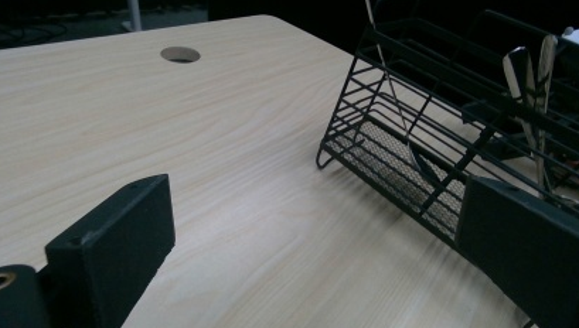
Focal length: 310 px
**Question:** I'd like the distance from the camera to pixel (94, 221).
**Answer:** 63 millimeters

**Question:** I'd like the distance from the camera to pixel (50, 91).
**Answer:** 294 millimeters

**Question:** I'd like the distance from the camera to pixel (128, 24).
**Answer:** 1946 millimeters

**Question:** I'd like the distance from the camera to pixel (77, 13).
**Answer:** 1946 millimeters

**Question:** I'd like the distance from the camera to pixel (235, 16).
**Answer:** 1557 millimeters

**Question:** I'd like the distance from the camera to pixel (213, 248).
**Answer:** 207 millimeters

